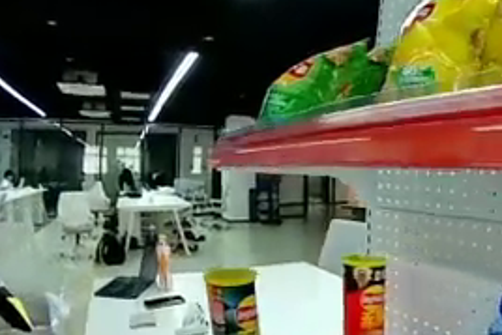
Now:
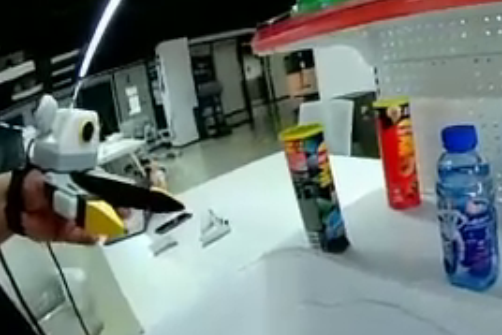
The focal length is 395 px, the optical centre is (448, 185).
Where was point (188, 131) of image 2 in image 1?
[240, 209]
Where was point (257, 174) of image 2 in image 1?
[267, 280]
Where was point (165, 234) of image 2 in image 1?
[151, 311]
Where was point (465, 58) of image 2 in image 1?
[463, 221]
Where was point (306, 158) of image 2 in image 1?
[224, 310]
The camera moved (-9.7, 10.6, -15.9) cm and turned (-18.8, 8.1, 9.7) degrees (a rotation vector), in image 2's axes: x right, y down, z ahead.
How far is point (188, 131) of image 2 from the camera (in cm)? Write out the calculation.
Match in image 1: (240, 209)
Lens distortion: too large to triangulate
Depth by eye: about 608.2 cm
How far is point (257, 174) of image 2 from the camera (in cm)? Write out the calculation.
Match in image 1: (267, 280)
Lens distortion: too large to triangulate
Depth by eye: about 173.9 cm
